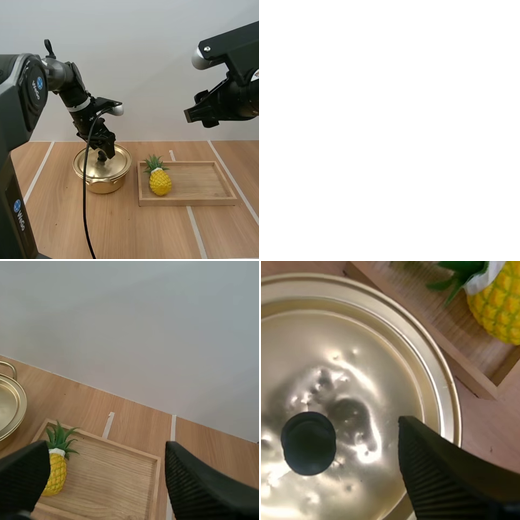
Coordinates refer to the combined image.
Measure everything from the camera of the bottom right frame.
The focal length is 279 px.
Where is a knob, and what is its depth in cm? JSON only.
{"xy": [308, 443], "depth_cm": 11.9}
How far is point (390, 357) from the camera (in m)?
0.16
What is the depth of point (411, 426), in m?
0.11
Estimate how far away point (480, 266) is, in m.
0.19
